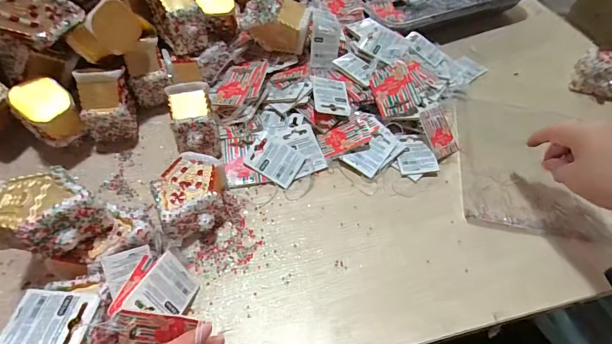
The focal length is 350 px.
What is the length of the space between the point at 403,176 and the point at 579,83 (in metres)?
0.328

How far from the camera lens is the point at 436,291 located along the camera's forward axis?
1.081 feet

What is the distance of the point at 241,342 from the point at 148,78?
1.028 feet

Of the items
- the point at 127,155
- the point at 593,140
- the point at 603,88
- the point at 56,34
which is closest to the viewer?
the point at 593,140

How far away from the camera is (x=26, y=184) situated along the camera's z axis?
0.921ft

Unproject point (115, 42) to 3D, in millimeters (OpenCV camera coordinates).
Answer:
(-203, -138, 373)

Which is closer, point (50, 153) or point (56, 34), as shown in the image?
point (56, 34)

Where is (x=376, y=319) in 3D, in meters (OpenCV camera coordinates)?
(0.063, 0.131, 0.311)

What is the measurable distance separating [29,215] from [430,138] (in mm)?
396

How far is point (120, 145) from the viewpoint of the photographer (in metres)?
0.429

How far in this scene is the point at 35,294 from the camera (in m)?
0.262

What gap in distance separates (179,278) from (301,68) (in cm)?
29.0

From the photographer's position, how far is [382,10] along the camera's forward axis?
60.9cm

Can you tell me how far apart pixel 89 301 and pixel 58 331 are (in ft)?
0.081

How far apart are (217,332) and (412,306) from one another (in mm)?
174

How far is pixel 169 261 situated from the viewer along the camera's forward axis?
0.304 meters

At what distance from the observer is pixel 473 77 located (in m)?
0.528

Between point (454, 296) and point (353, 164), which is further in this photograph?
point (353, 164)

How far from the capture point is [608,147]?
298 mm

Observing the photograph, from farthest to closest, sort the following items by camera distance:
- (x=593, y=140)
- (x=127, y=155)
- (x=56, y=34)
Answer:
(x=127, y=155) > (x=56, y=34) > (x=593, y=140)

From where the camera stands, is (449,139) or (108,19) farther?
(449,139)

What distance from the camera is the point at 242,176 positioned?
39.3 centimetres

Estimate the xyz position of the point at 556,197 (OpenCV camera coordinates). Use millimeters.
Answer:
(287, 29, 402)
